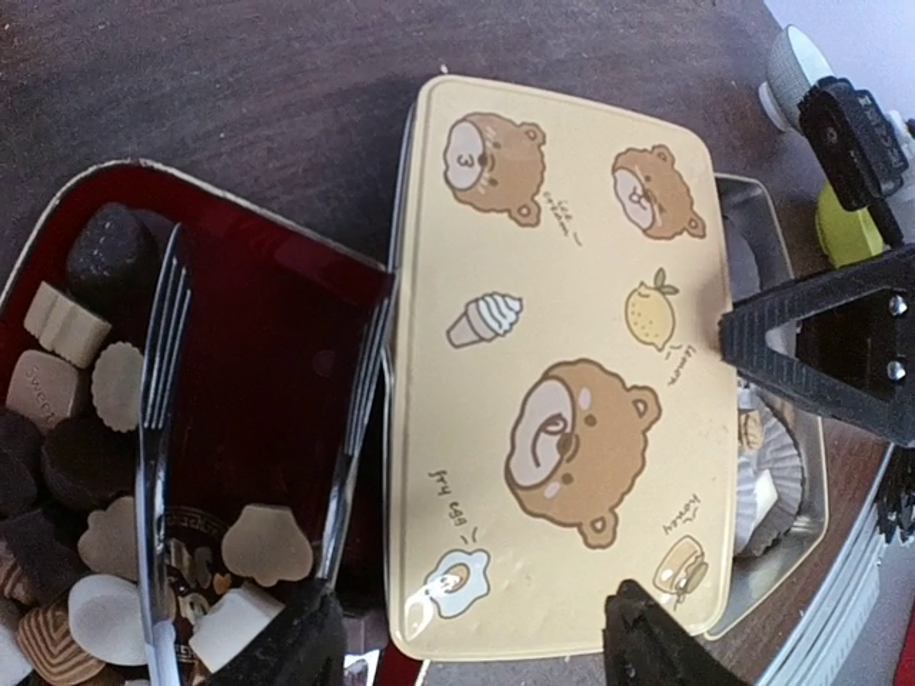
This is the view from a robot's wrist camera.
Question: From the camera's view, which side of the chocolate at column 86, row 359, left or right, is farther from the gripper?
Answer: Left

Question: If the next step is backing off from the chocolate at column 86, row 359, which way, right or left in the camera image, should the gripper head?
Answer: Right

